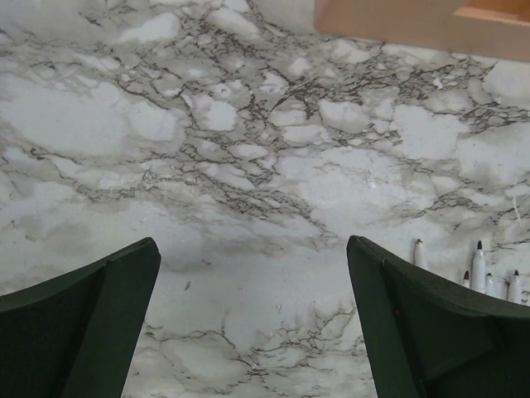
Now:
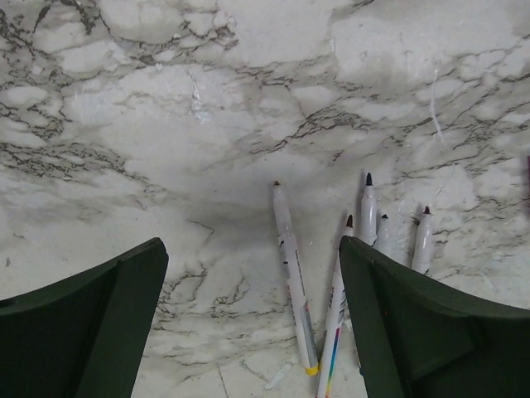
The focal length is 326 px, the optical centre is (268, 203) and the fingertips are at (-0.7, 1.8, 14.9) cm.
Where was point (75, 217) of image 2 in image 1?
[260, 251]
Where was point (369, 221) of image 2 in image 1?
[481, 277]
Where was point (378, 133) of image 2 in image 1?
[482, 213]
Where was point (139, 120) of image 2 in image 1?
[328, 181]
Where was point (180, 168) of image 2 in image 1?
[350, 221]
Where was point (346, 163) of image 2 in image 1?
[462, 232]
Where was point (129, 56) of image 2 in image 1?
[331, 138]
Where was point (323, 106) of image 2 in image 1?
[449, 191]
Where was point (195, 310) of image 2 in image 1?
[340, 347]
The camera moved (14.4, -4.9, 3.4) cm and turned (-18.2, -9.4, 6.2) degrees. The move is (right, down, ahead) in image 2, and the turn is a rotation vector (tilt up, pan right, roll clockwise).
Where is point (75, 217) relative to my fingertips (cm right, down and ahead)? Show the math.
In image 1: (260, 251)
Lens distortion: small
Without the rotation = (260, 251) rotated by (18.2, 9.4, -6.2) degrees = (314, 144)
Shift in x = 314 - 75 = 239 px
Pixels from centre = 314 - 268 = 46 px
Depth = (focal length × move right - pixels from centre × move ahead) / shift = (326 × 14.4 - 46 × 3.4) / 239 = (4694.4 - 156.4) / 239 = 4538 / 239 = 19.0 cm
Right of the camera = (x - centre x) × depth / focal length = (75 - 268) × 19.0 / 326 = -11.2 cm
Down from the camera = (y - centre y) × depth / focal length = (217 - 203) × 19.0 / 326 = 0.8 cm
From the fingertips = (right, down, depth) - fingertips = (-11.2, 0.8, 19.0) - (-0.7, 1.8, 14.9) = (-10.5, -1.0, 4.1) cm
Would the fingertips close on that exact spot? no
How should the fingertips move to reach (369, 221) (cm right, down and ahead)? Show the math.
In image 1: (481, 277)
Lens distortion: small
Without the rotation = (481, 277) rotated by (18.2, 9.4, -6.2) degrees = (566, 145)
Shift in x = 566 - 369 = 197 px
Pixels from centre = 566 - 268 = 298 px
Depth = (focal length × move right - pixels from centre × move ahead) / shift = (326 × 14.4 - 298 × 3.4) / 197 = (4694.4 - 1013.2) / 197 = 3681.2 / 197 = 18.7 cm
Right of the camera = (x - centre x) × depth / focal length = (369 - 268) × 18.7 / 326 = 5.8 cm
Down from the camera = (y - centre y) × depth / focal length = (221 - 203) × 18.7 / 326 = 1.0 cm
From the fingertips = (right, down, depth) - fingertips = (5.8, 1.0, 18.7) - (-0.7, 1.8, 14.9) = (6.5, -0.8, 3.8) cm
Would the fingertips close on that exact spot? no
